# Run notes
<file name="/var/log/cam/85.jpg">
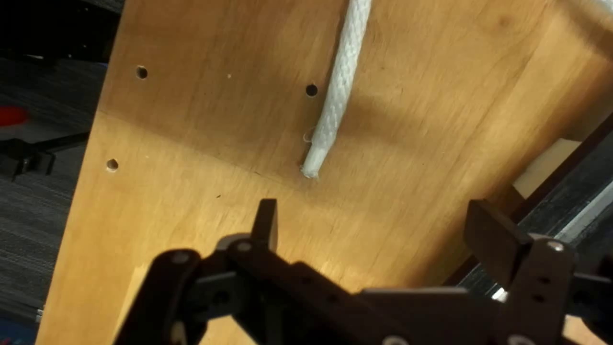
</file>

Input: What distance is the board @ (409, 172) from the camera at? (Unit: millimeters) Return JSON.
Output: {"result_mm": 293}
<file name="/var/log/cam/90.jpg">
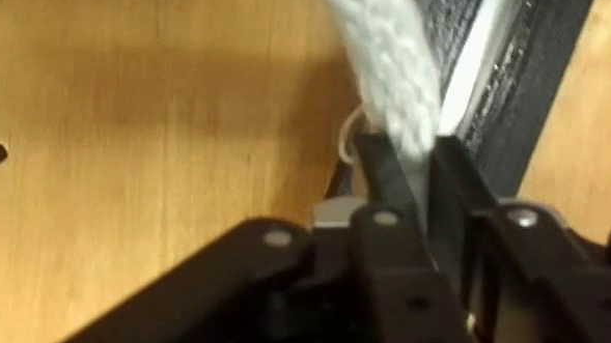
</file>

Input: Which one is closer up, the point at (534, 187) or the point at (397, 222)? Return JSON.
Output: {"result": "point at (397, 222)"}
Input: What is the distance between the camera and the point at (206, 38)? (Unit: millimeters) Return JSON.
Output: {"result_mm": 317}
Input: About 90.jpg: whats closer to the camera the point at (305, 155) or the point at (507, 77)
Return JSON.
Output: {"result": "point at (507, 77)"}
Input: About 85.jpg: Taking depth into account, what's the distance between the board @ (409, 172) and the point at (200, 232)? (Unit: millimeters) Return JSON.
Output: {"result_mm": 187}
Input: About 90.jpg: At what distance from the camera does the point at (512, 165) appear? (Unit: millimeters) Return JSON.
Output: {"result_mm": 289}
